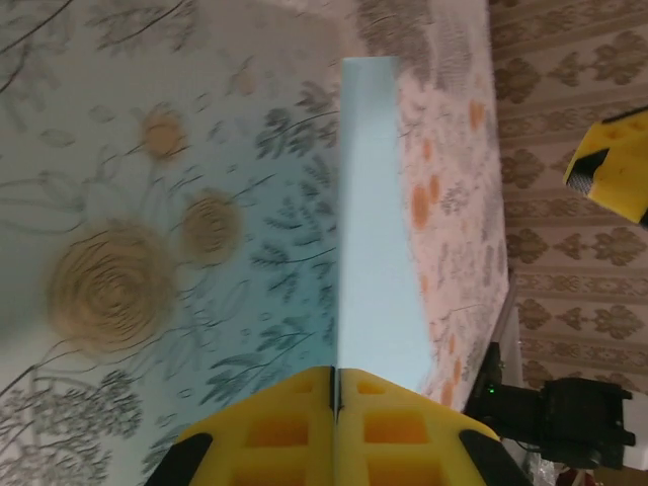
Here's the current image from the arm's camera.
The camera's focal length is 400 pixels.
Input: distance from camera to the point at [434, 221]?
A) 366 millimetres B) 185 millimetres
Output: A
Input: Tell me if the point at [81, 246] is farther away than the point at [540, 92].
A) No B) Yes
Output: A
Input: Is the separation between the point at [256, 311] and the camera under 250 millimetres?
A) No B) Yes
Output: B
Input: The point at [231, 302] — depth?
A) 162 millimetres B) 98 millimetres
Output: A
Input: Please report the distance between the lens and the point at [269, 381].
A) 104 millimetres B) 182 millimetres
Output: B
